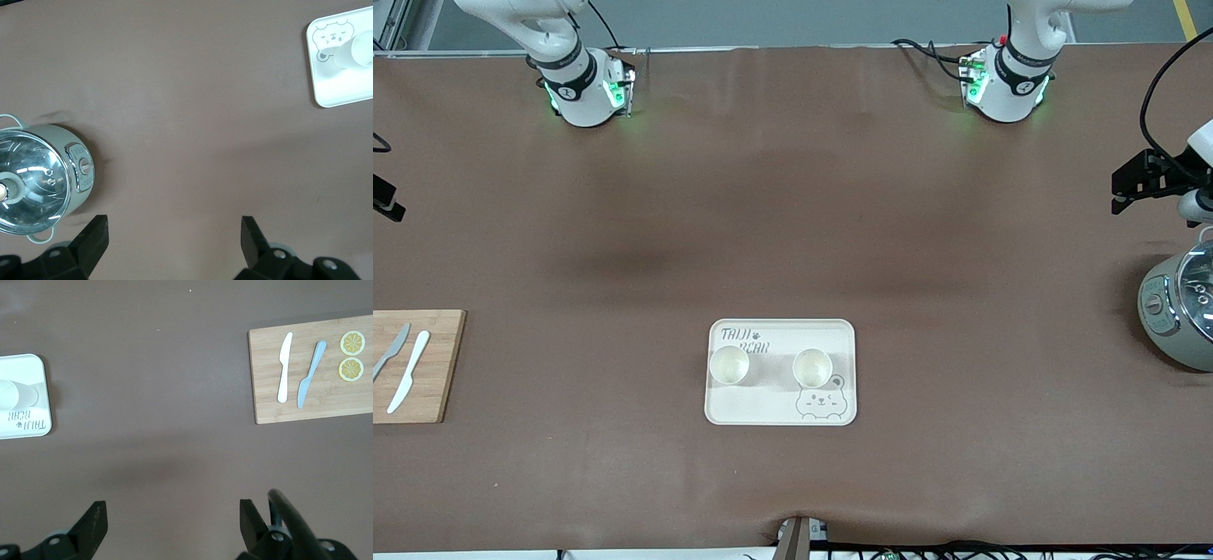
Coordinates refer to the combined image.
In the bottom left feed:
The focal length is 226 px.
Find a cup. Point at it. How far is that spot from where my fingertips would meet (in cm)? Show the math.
Where the fingertips would meet: pixel (173, 503), depth ≈ 16.4 cm
Cup: pixel (12, 394), depth ≈ 57.1 cm
Ahead = object depth − fingertip depth = 57.1 − 16.4 = 40.7 cm
Right of the fingertips ≈ -43.7 cm
Down from the fingertips ≈ -12.7 cm
Total distance = √(ahead² + right² + down²) = √(40.7² + (-43.7)² + (-12.7)²) = 61.1 cm
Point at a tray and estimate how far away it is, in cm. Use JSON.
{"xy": [32, 422], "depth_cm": 61.3}
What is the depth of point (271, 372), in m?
0.564
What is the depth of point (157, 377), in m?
0.591
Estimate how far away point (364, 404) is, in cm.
55.9
